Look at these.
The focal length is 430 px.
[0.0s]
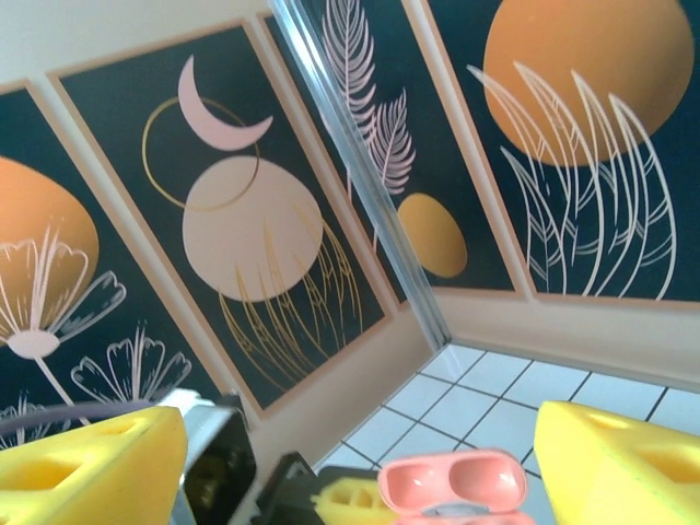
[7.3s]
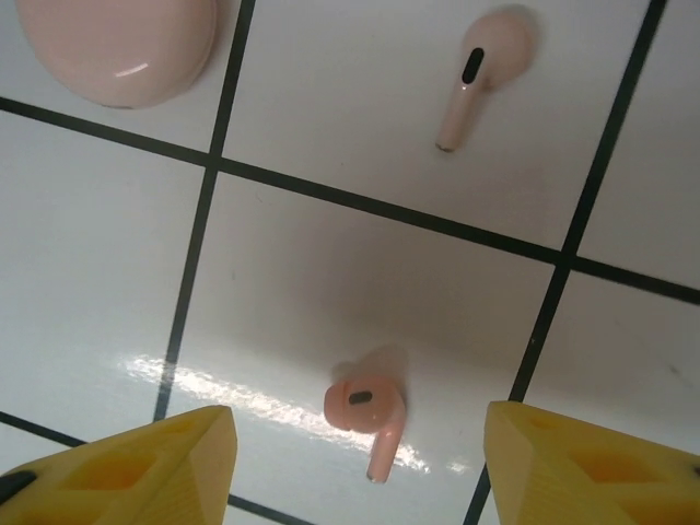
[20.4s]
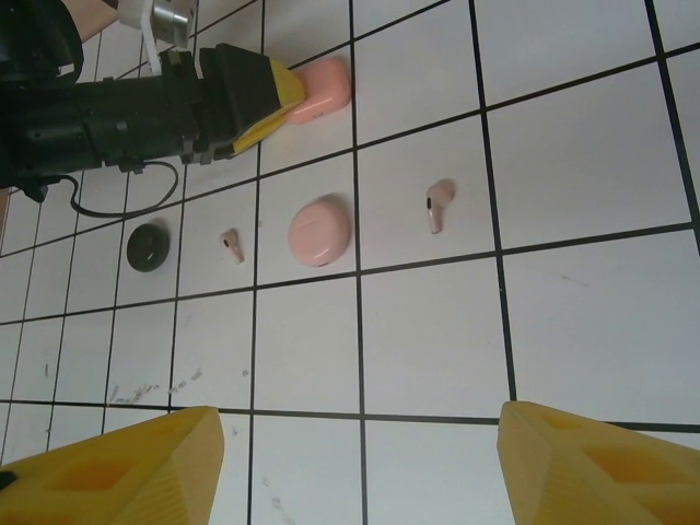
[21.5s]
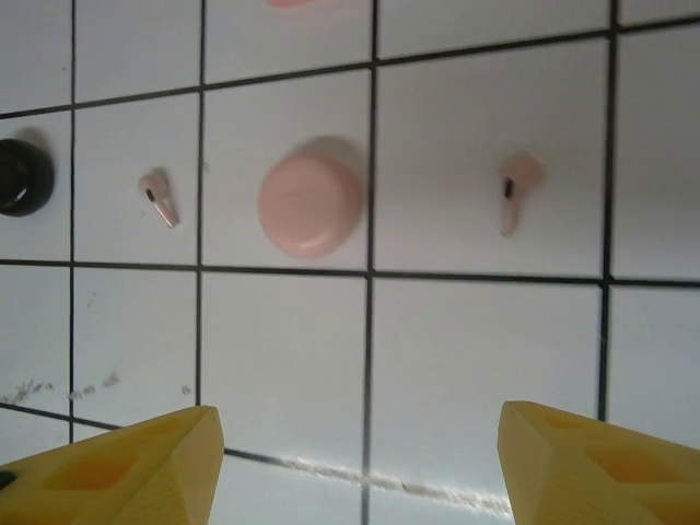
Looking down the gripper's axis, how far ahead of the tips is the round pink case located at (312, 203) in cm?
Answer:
About 12.0 cm.
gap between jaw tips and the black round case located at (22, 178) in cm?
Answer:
About 28.2 cm.
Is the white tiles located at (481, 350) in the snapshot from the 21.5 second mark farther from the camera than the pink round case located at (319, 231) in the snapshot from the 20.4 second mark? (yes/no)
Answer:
No.
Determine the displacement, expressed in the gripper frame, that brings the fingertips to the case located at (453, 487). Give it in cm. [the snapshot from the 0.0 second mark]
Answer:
Right 3.7 cm, then down 7.6 cm, then forward 4.1 cm.
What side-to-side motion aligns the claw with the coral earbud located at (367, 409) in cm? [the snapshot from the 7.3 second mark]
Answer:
Right 0.2 cm.
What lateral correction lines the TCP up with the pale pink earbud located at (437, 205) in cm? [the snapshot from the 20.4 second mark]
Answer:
Right 5.6 cm.
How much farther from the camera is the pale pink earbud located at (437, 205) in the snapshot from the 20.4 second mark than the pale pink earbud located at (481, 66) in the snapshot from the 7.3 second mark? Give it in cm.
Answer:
19.0 cm.
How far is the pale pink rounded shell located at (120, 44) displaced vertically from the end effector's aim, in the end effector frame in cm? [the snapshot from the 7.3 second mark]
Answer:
Up 7.4 cm.
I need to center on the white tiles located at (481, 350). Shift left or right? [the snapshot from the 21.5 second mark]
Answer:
Right.
